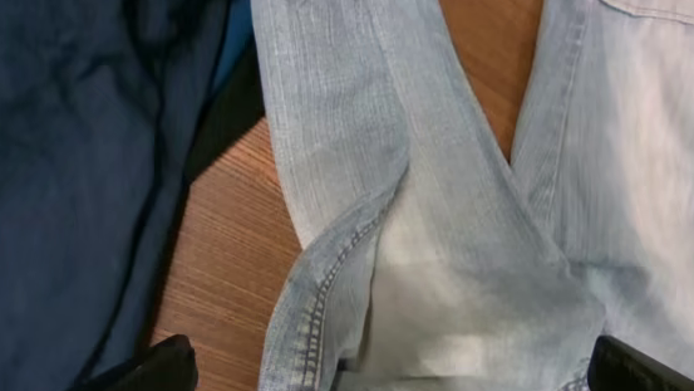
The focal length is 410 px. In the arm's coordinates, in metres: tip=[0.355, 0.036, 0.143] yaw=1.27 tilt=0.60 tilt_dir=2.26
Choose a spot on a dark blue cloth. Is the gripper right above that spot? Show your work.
Dark blue cloth: pixel (107, 49)
Going straight down, the gripper lands at: (315, 289)
Offset right in the image ≈ -0.092 m
Offset up in the image ≈ 0.107 m
Image right, in the arm's axes = (cos(yaw), sin(yaw)) = (cos(1.27), sin(1.27)) = (0.296, 0.955)
Image up, in the arm's axes = (-sin(yaw), cos(yaw)) = (-0.955, 0.296)
Move = offset right × image right + offset up × image up = -0.092 × (0.296, 0.955) + 0.107 × (-0.955, 0.296) = (-0.129, -0.056) m
New position = tip + move = (0.355, 0.036) + (-0.129, -0.056) = (0.226, -0.020) m
Distance to move = √((-0.129)² + (-0.056)²) = 0.141 m
Lined up (within 0.02 m)? 0.141 ≥ 0.02, so no
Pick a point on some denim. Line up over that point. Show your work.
Denim: pixel (480, 260)
Going straight down, the gripper lands at: (315, 289)
Offset right in the image ≈ 0.093 m
Offset up in the image ≈ 0.011 m
Image right, in the arm's axes = (cos(yaw), sin(yaw)) = (cos(1.27), sin(1.27)) = (0.296, 0.955)
Image up, in the arm's axes = (-sin(yaw), cos(yaw)) = (-0.955, 0.296)
Move = offset right × image right + offset up × image up = 0.093 × (0.296, 0.955) + 0.011 × (-0.955, 0.296) = (0.017, 0.092) m
New position = tip + move = (0.355, 0.036) + (0.017, 0.092) = (0.372, 0.128) m
Distance to move = √(0.017² + 0.092²) = 0.094 m
Lined up before moving (within 0.02 m)? 0.094 ≥ 0.02, so no
